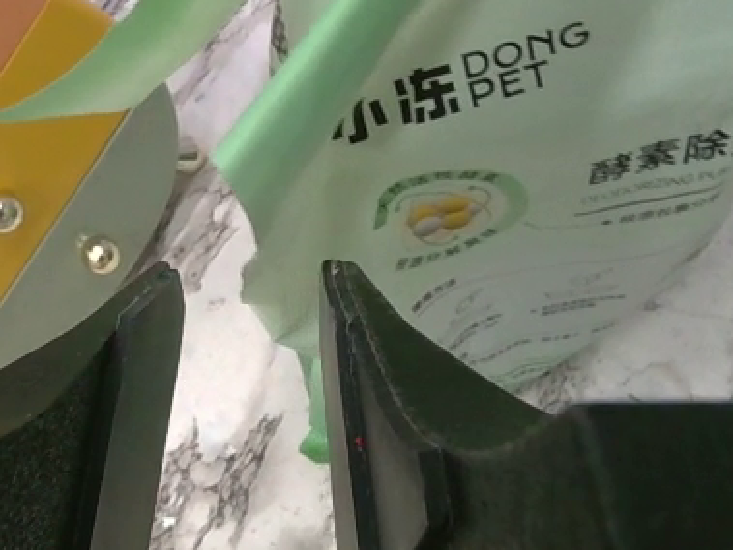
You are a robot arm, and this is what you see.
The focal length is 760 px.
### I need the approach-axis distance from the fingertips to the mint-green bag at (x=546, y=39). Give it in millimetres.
The mint-green bag at (x=546, y=39) is 62 mm ahead.

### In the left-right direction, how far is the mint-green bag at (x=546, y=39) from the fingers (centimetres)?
About 7.1 cm right, I think.

